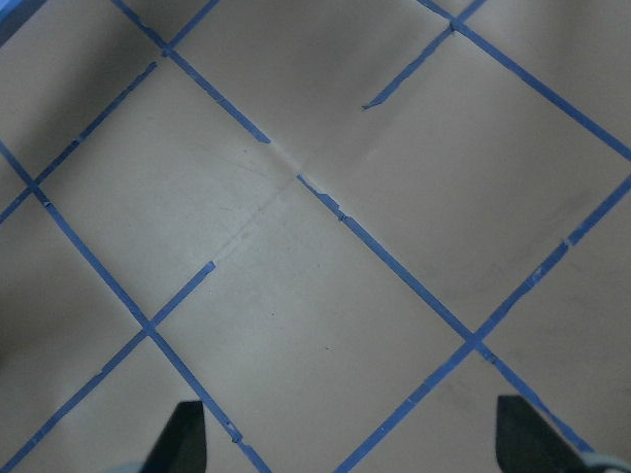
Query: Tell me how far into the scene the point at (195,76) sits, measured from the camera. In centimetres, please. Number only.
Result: 57.8
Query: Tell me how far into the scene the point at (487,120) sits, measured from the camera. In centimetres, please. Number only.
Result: 50.3
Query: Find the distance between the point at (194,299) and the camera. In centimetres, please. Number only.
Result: 52.4
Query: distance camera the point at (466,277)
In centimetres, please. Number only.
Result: 47.8
